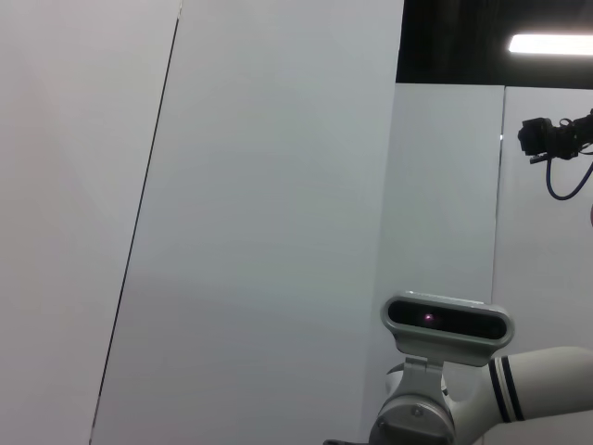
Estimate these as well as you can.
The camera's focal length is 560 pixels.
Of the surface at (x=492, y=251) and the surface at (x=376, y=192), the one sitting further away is the surface at (x=492, y=251).
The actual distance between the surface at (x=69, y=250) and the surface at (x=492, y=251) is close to 1.161 meters.
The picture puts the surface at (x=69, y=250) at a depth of 0.752 meters.
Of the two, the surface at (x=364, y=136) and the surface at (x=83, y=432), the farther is the surface at (x=364, y=136).
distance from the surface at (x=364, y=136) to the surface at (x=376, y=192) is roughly 0.099 meters
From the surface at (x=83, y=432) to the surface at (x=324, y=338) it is 0.379 meters.
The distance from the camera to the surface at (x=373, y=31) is 0.997 meters.
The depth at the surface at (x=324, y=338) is 0.888 meters.
